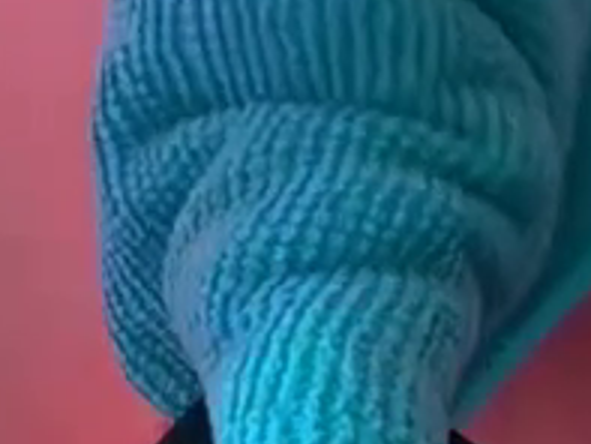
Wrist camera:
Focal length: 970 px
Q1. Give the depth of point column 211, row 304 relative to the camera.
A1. About 3.2 inches

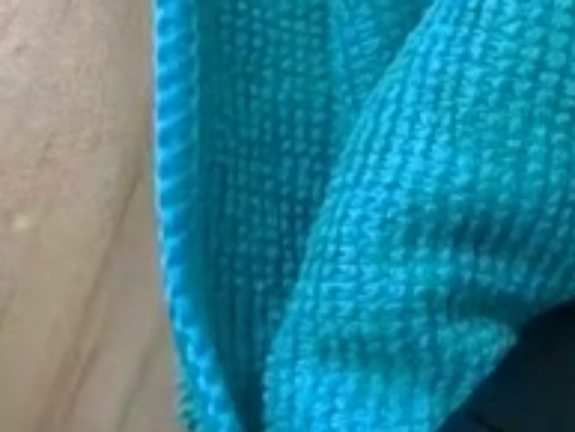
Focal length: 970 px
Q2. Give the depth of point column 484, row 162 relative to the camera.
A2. About 3.8 inches

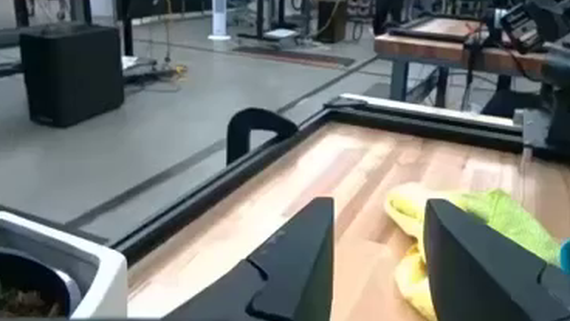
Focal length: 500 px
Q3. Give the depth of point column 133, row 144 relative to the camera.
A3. About 119.0 inches

